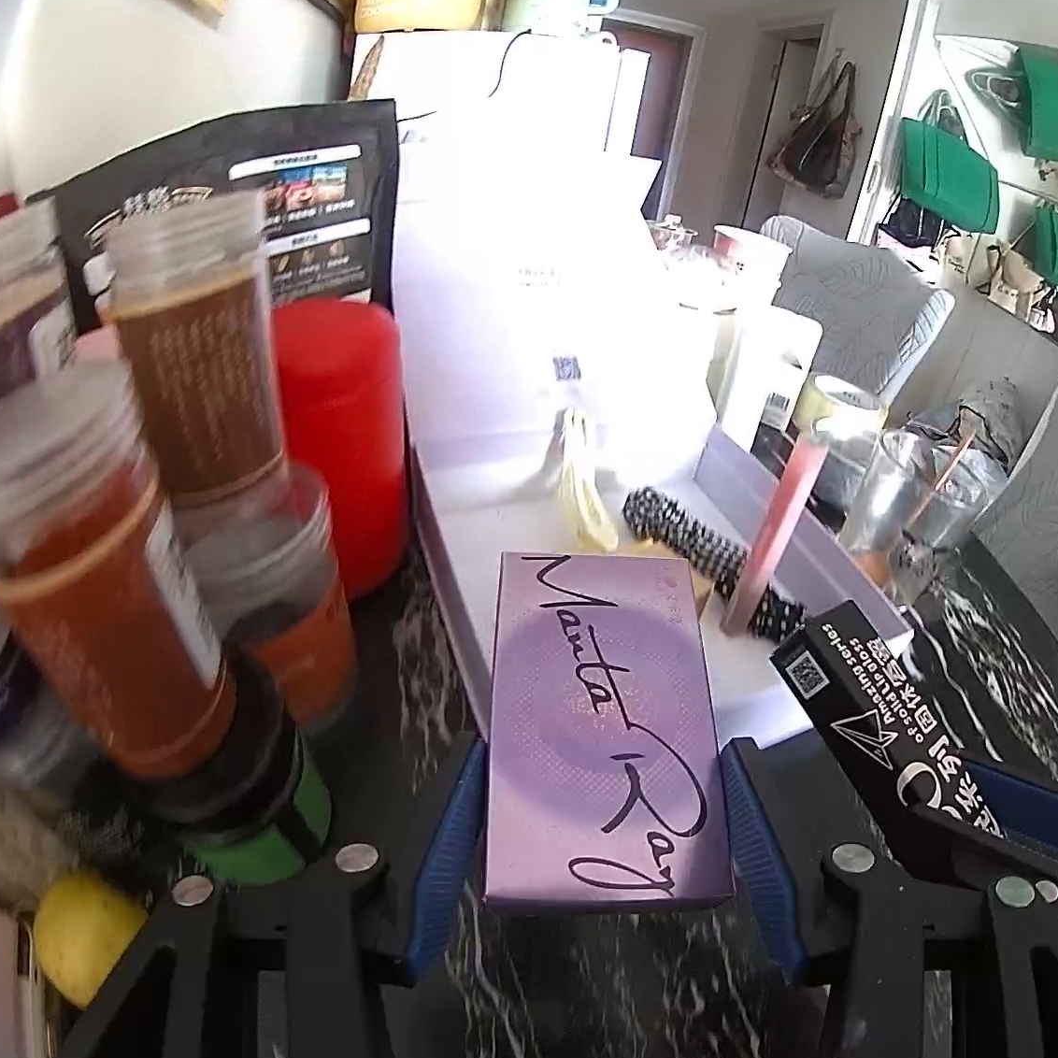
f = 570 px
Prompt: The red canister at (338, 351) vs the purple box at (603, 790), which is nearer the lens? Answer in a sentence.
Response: The closer one is the purple box.

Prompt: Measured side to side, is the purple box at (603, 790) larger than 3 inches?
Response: no

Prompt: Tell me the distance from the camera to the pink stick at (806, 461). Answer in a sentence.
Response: It's roughly 9.8 inches from the lens.

